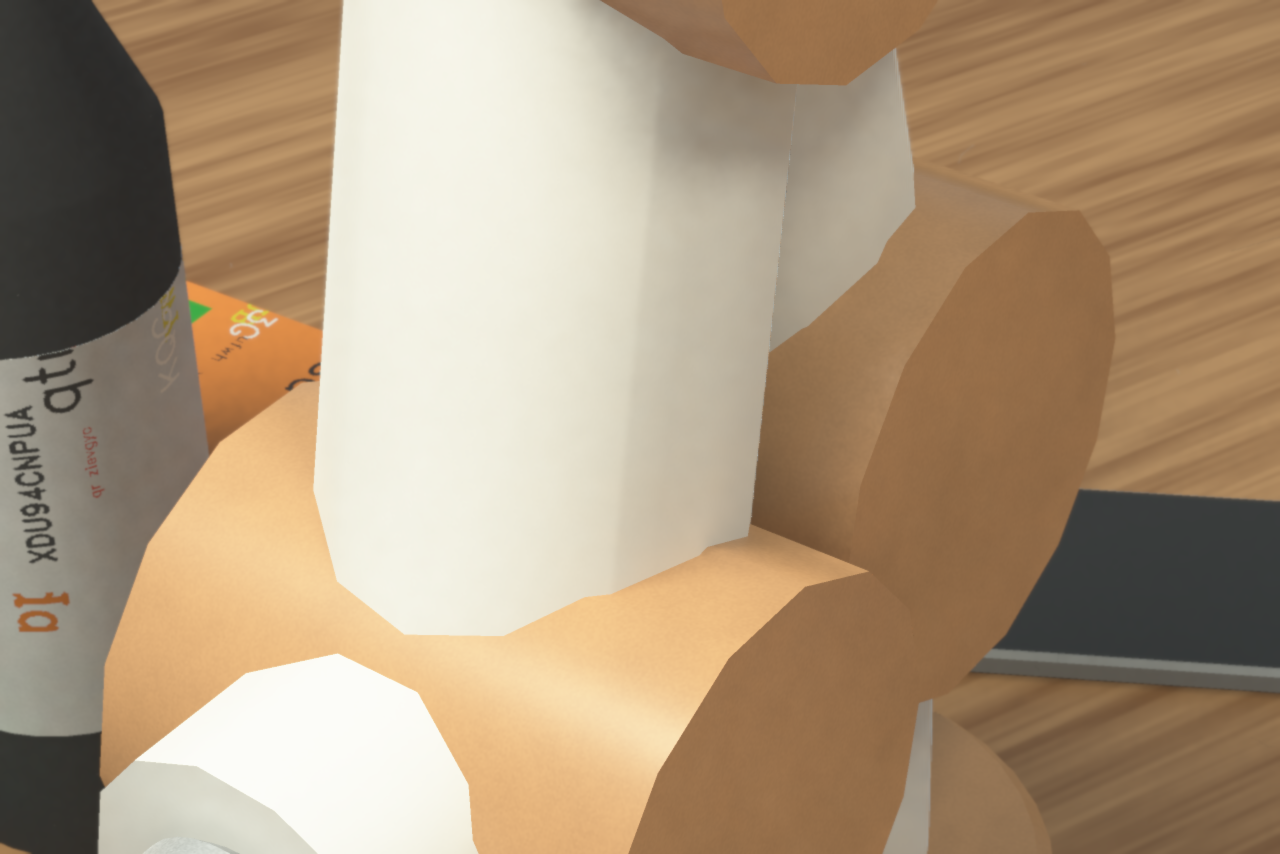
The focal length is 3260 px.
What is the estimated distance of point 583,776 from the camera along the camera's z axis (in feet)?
1.809

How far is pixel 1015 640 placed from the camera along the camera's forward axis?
2.813ft

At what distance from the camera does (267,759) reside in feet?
1.827

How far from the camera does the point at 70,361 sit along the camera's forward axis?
73.0cm

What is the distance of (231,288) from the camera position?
1023mm

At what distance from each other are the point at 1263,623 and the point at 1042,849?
135mm

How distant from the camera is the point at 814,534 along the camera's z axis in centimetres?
61.5

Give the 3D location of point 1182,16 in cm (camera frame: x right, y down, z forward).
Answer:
(19.1, -14.5, 114.9)

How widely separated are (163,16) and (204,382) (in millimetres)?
342

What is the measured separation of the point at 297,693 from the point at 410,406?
5.5 centimetres

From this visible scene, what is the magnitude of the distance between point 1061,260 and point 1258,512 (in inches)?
10.66

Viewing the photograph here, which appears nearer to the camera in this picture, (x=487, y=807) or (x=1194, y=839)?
(x=487, y=807)

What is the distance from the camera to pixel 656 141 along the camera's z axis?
54.3 centimetres

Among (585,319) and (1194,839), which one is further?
(1194,839)

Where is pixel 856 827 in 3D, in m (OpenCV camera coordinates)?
(0.041, 0.076, 0.621)

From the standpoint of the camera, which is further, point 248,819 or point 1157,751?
point 1157,751

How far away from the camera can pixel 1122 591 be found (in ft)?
2.864

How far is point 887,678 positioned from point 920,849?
134 millimetres

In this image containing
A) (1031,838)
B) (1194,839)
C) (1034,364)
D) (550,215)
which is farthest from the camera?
(1194,839)

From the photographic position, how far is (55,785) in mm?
798

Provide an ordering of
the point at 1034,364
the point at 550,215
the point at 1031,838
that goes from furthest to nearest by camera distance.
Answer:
the point at 1031,838
the point at 1034,364
the point at 550,215

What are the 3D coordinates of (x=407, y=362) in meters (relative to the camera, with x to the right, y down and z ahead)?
(-0.040, -0.011, 0.561)

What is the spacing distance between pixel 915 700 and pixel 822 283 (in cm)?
8.3
